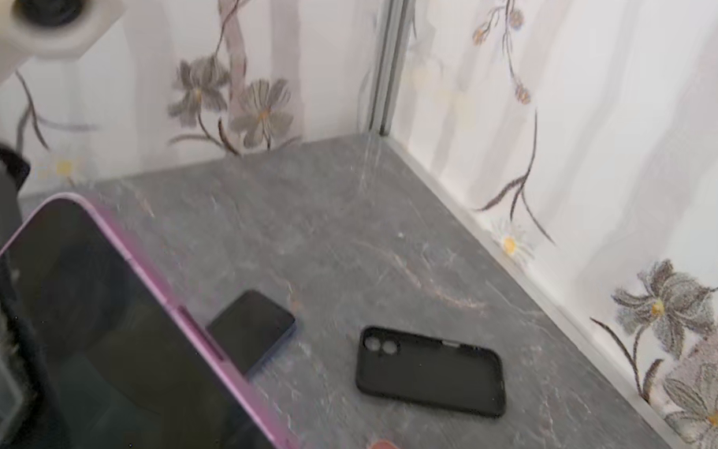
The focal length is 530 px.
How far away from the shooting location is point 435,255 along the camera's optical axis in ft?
2.247

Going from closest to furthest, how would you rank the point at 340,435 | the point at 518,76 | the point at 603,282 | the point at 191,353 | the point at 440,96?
1. the point at 191,353
2. the point at 340,435
3. the point at 603,282
4. the point at 518,76
5. the point at 440,96

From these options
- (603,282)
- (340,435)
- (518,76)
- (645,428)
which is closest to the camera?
(340,435)

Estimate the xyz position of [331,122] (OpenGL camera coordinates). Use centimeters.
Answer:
(-4.7, 15.9, -89.3)

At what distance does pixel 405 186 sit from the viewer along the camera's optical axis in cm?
78.5

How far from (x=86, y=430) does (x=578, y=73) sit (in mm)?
596

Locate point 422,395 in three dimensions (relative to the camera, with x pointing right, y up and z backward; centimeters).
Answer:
(6.1, -15.6, -52.4)

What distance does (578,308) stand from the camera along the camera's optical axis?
2.147 ft

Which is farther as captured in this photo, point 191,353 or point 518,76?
point 518,76

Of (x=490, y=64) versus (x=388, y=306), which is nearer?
(x=388, y=306)

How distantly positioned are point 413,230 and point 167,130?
0.372 m

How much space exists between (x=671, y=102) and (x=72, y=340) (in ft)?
1.813

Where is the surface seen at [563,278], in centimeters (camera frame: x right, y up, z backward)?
(24.8, -6.2, -66.8)

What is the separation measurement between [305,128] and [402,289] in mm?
353

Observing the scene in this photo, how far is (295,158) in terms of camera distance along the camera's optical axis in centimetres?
79.9

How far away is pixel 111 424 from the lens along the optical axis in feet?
0.433

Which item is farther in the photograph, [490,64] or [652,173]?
[490,64]

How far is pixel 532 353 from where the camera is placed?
58.9 centimetres

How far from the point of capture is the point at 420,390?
1.731ft

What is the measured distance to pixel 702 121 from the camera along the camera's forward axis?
50.4 centimetres

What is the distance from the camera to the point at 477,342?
0.589 meters

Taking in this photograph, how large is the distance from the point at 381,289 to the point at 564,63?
0.312m

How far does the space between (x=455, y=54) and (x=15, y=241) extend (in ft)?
2.256
